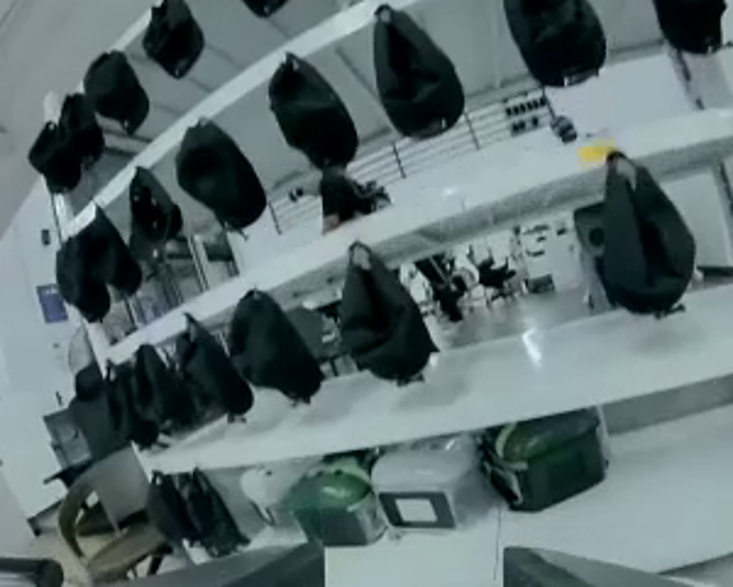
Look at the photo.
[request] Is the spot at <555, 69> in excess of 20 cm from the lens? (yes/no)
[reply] Yes
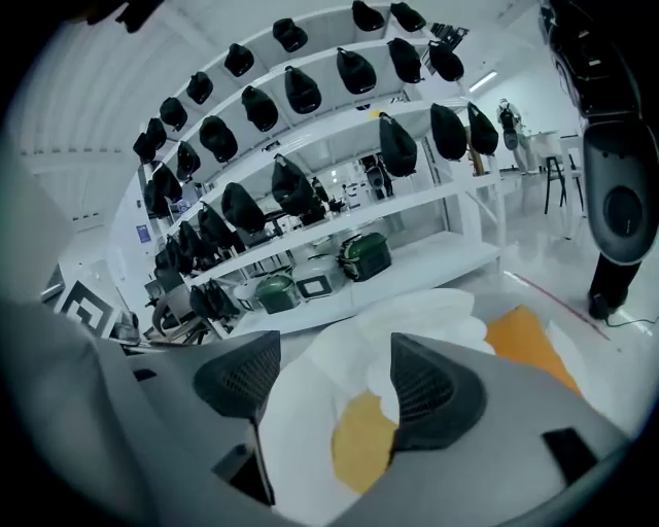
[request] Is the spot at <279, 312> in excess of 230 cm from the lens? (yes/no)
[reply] No
